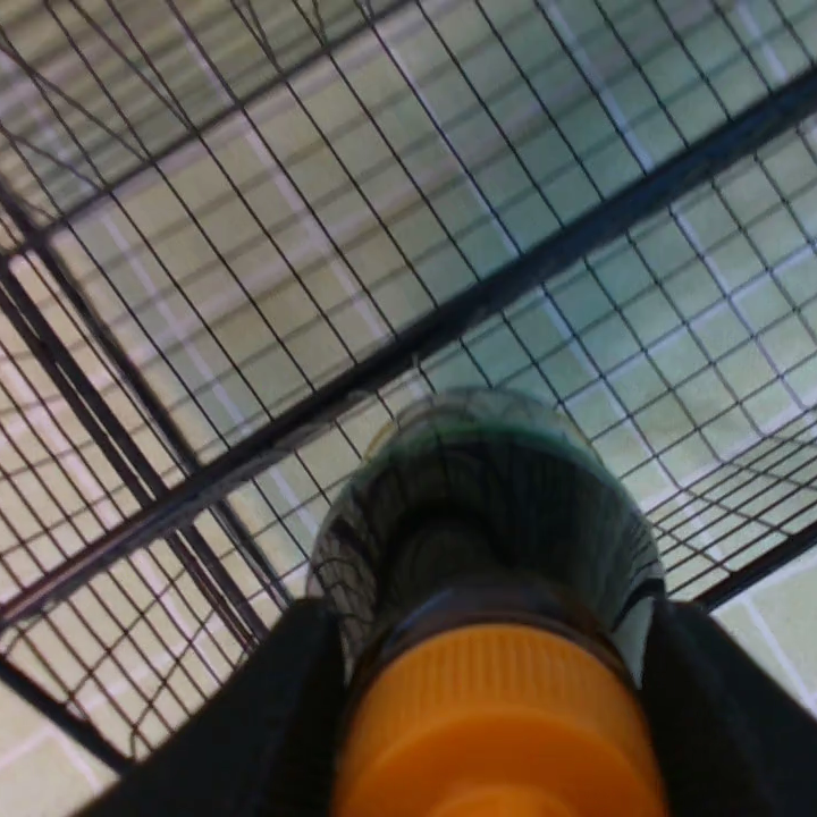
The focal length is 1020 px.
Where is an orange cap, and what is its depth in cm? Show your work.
Pixel: (498, 727)
Edges: (353, 720), (643, 720)
Apparent size = 643 - 353 = 290 px
True size ≈ 2.4 cm
Depth = focal length * true size / apparent size = 1020 * 2.4 / 290 = 8.4 cm
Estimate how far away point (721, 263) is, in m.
0.300
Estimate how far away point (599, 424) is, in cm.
30.1
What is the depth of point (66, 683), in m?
0.296
